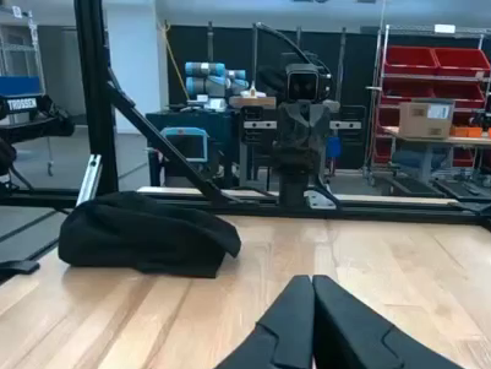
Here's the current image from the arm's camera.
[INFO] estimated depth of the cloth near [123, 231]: 51.3 cm
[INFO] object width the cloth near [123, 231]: 10.1 cm
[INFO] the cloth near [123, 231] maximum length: 23.7 cm
